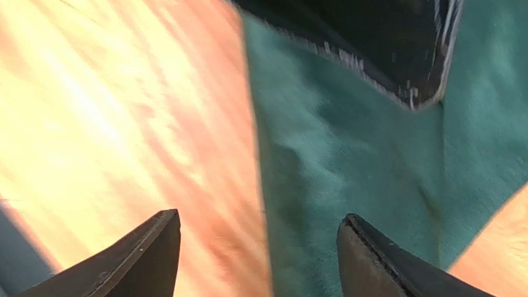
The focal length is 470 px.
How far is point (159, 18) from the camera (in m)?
0.20
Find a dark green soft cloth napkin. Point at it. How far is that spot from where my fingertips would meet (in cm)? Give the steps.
Where the fingertips would meet: pixel (255, 225), depth ≈ 14.9 cm
Dark green soft cloth napkin: pixel (422, 170), depth ≈ 19.8 cm
Forward = object depth - fingertip depth = 19.8 - 14.9 = 4.9 cm
Right of the fingertips ≈ 7.1 cm
Down from the fingertips ≈ -1.8 cm
Straight-line distance = sqrt(forward^2 + right^2 + down^2) = sqrt(4.9^2 + 7.1^2 + (-1.8)^2) = 8.8 cm
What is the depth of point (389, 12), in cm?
11.3
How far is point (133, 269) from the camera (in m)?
0.10
